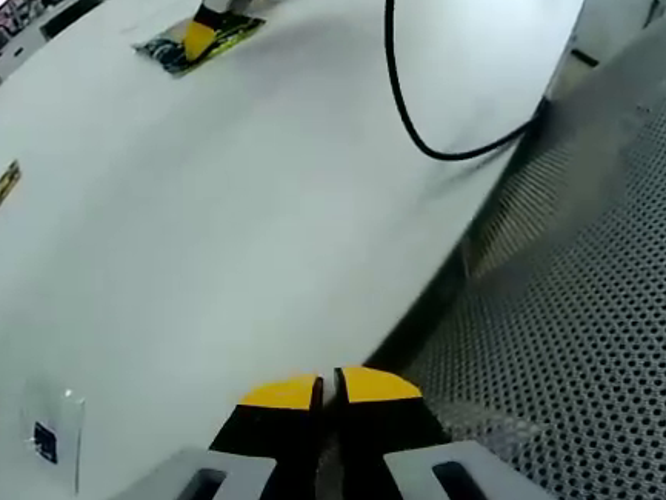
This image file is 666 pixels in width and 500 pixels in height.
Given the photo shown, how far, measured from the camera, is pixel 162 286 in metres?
0.155

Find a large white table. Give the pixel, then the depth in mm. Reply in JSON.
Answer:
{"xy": [217, 205], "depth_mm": 175}

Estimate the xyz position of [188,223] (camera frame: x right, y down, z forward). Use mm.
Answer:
(-82, -14, 171)

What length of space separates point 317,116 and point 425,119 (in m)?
0.071

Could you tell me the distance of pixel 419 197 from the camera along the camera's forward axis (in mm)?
166

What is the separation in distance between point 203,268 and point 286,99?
0.134 metres

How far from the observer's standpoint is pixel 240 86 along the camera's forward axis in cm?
22.7

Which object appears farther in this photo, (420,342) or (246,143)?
(246,143)

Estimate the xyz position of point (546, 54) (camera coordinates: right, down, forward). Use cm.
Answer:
(21.6, -18.9, 23.0)

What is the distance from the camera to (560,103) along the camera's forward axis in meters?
0.194

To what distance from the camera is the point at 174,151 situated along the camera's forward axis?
0.658 feet

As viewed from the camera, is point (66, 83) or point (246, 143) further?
point (66, 83)

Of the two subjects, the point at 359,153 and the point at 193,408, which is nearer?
the point at 193,408

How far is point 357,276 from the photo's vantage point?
15.0 cm

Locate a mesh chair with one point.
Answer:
(646,313)

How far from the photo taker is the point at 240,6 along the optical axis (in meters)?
0.236

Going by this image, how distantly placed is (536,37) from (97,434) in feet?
1.615

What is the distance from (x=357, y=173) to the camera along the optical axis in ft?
0.580

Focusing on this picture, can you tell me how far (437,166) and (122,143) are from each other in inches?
9.35
